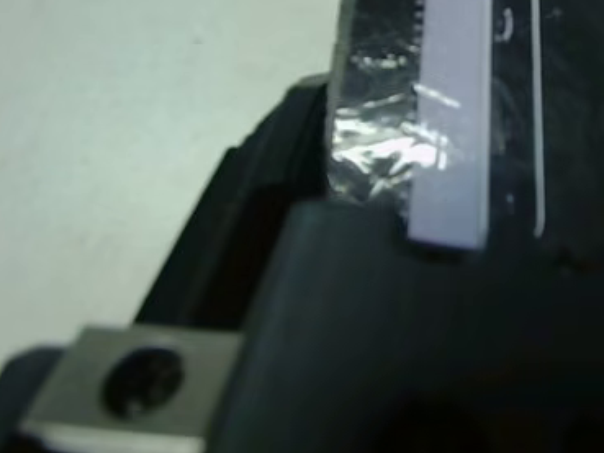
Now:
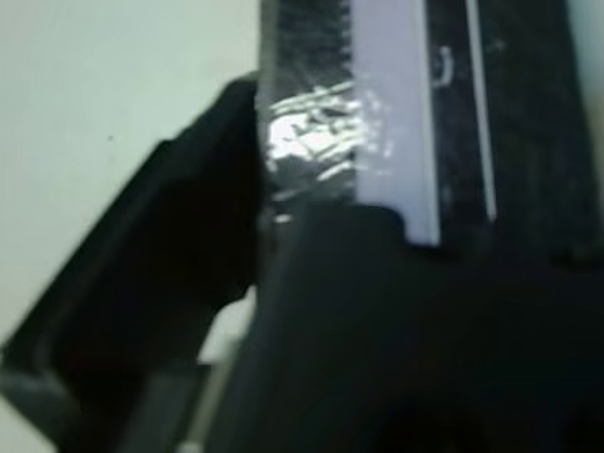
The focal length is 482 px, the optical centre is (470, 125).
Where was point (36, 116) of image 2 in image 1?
[152, 0]
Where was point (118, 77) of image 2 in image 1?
out of view
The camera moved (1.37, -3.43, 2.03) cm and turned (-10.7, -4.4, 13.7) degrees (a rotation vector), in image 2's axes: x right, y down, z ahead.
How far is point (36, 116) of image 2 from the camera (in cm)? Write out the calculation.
Same point in image 1: (152, 0)
Lens distortion: small
With the camera's turn undone = (152, 0) rotated by (10.7, 4.4, -13.7) degrees = (157, -15)
Parallax in y = -15 − 116 = -131 px
Pixels from centre = -15 − 125 = -140 px
Depth = (focal length × move down − pixels from centre × move ahead) / parallax = (482 × (-3.43) − (-140) × 2.03) / (-131) = (-1653.26 − (-284.2)) / (-131) = -1369.06 / (-131) = 10.5 cm
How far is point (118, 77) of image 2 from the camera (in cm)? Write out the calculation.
Same point in image 1: out of view, so can't triangulate
Depth by eye ≈ 10.6 cm
